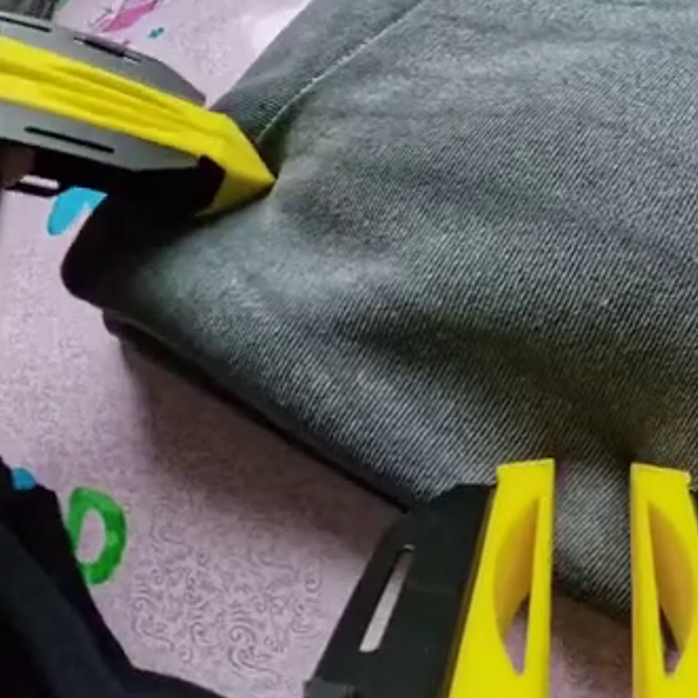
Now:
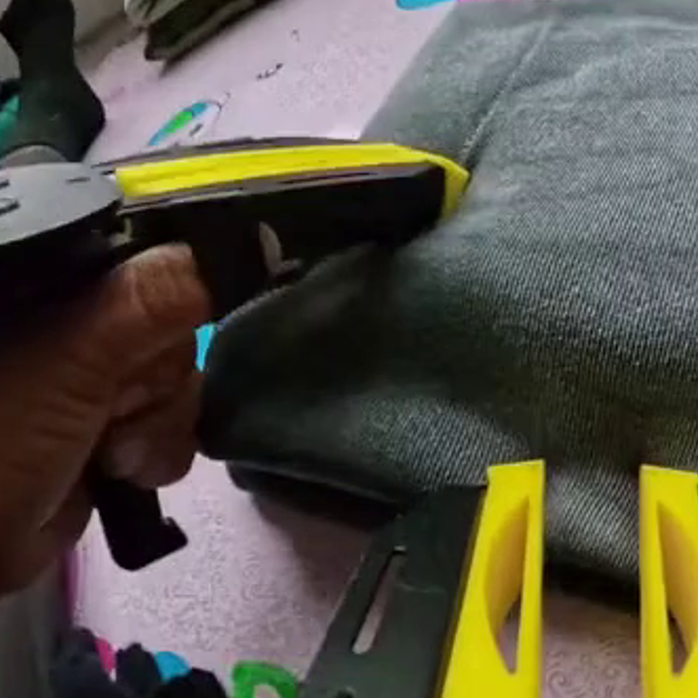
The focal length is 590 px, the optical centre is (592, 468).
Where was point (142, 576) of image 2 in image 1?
[16, 397]
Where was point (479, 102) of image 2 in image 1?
[394, 10]
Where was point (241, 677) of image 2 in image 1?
[77, 501]
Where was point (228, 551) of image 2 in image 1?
[90, 386]
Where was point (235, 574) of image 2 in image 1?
[90, 408]
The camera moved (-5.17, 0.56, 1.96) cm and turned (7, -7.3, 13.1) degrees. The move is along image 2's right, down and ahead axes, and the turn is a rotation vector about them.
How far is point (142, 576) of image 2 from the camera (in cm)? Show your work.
In image 1: (16, 397)
Lens distortion: too large to triangulate
Depth by eye ~ 24.6 cm
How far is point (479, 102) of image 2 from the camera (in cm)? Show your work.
In image 1: (394, 10)
Lens distortion: too large to triangulate
Depth by eye ~ 23.1 cm
